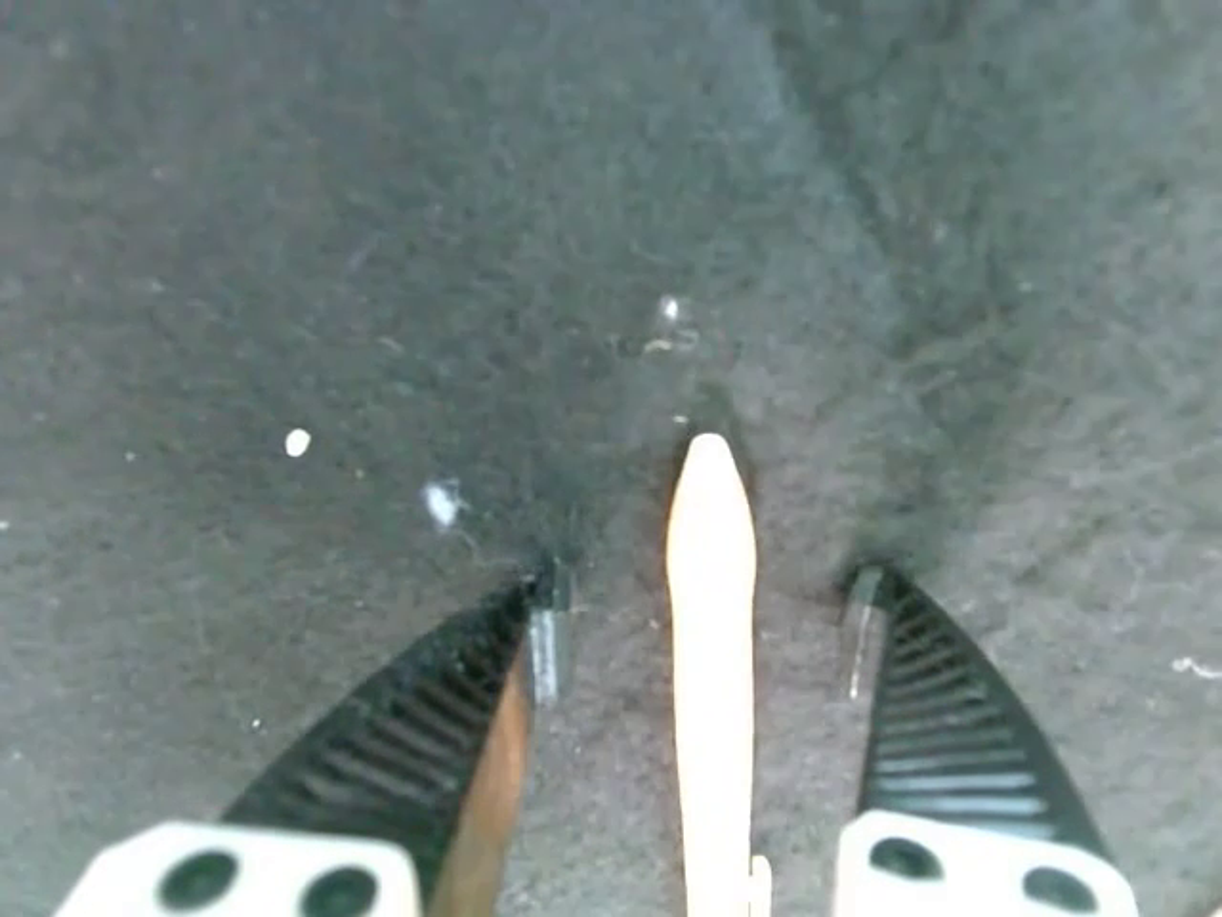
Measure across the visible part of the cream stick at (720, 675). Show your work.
Real size: about 1.3 cm
Edge pixels: (672, 675), (752, 675)
Size in pixels = 752 - 672 = 80 px
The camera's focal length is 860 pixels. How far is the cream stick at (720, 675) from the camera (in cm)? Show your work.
Distance = focal length * real size / size in pixels = 860 * 1.3 / 80 = 14.0 cm
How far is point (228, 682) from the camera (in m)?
0.16
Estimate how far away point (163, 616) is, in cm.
15.0
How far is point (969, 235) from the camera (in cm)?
10.7
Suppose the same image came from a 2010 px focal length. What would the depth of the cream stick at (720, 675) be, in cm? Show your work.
Distance = focal length * real size / size in pixels = 2010 * 1.3 / 80 = 32.7 cm
